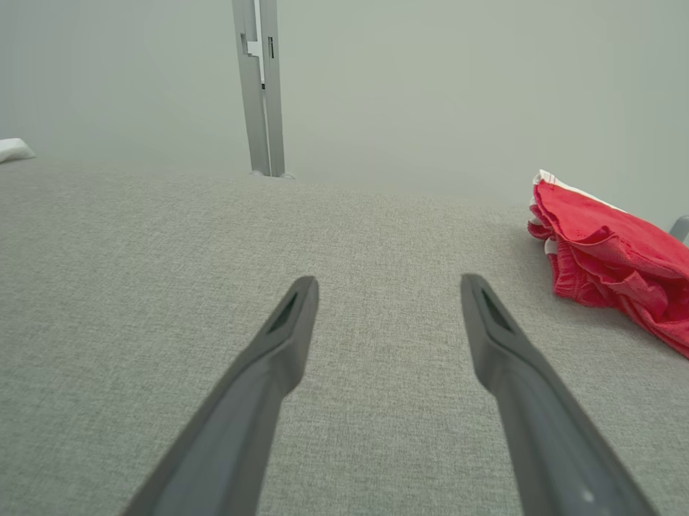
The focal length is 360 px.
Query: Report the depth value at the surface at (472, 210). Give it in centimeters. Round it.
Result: 41 centimeters
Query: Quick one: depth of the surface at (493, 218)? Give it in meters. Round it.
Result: 0.40 meters
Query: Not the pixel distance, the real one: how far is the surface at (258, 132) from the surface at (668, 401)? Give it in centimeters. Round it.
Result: 77 centimeters
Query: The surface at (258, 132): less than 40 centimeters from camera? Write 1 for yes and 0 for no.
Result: 0
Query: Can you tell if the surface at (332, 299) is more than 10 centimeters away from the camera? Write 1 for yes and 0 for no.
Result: 1
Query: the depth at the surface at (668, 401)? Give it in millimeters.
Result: 206 millimeters
